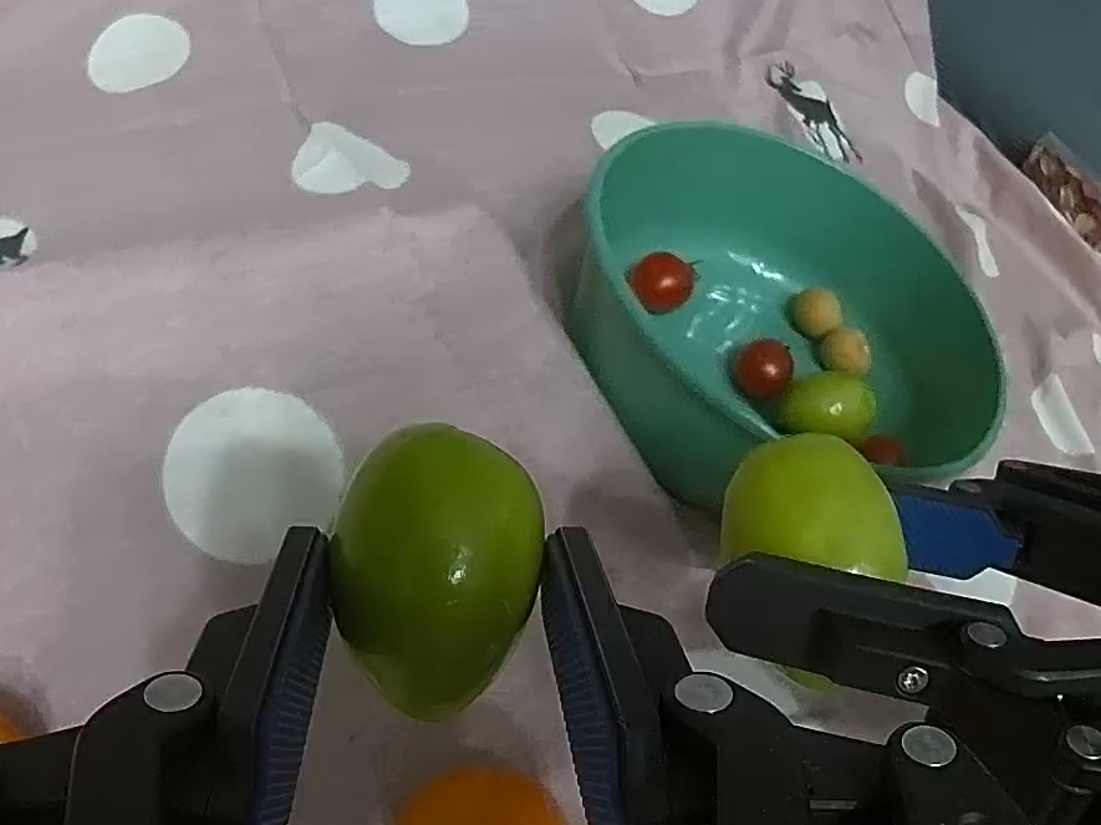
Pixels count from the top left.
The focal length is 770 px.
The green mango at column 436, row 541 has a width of 3.3 centimetres.
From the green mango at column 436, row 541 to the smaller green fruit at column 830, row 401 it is 26.7 centimetres.
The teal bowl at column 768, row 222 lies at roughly 38.3 centimetres from the camera.
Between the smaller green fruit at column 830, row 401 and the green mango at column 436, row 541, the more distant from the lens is the smaller green fruit.
